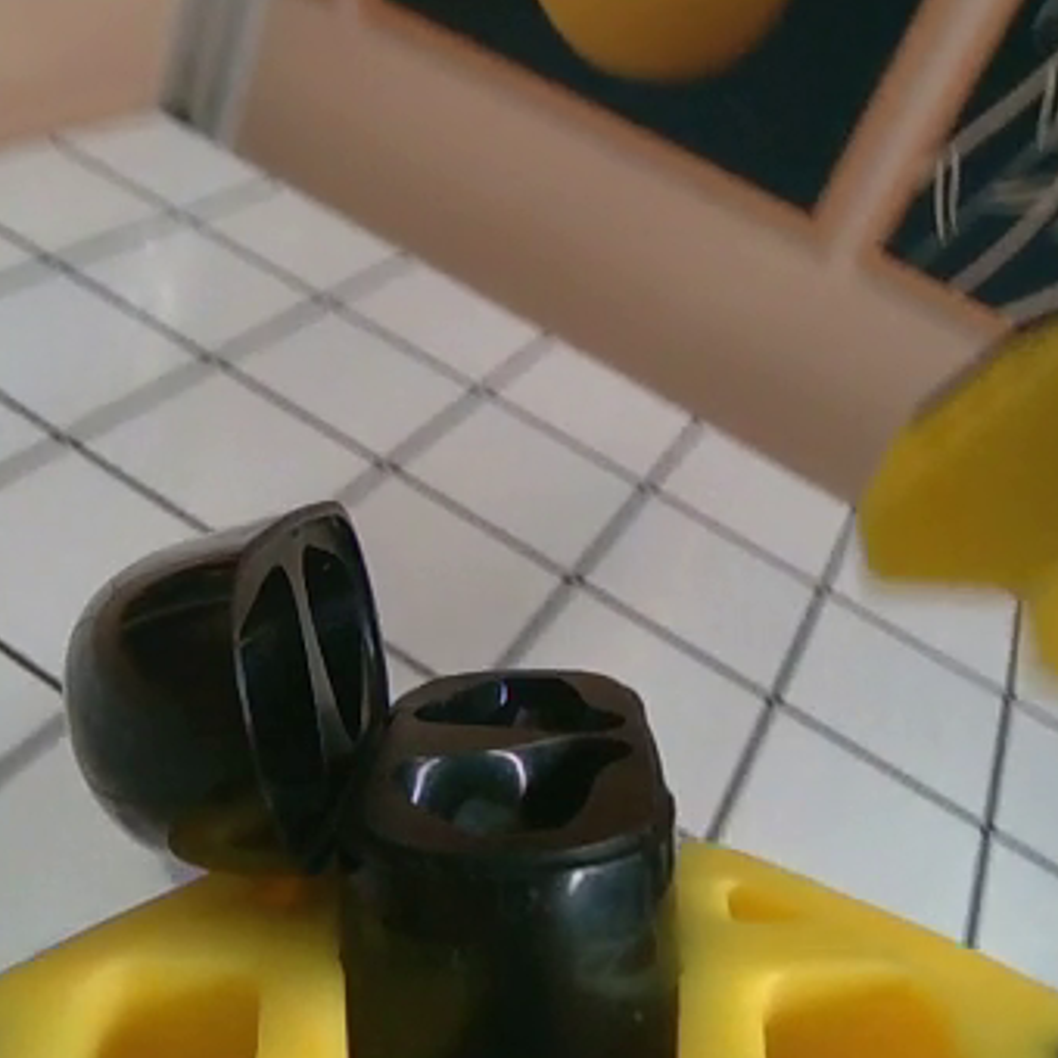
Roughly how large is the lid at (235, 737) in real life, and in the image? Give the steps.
True size ≈ 2.2 cm
Edge pixels: (196, 541), (262, 871)
Size in the image = √((262 − 196)² + (871 − 541)²) = 337 px
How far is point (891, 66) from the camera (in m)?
0.66
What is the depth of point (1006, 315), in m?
0.69
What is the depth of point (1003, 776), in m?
0.54
